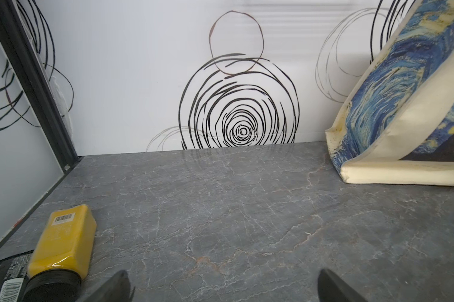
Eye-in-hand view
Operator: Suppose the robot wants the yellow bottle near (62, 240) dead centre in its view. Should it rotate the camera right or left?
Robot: left
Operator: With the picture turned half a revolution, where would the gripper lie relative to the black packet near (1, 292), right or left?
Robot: left
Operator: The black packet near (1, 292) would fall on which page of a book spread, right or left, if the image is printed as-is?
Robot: left
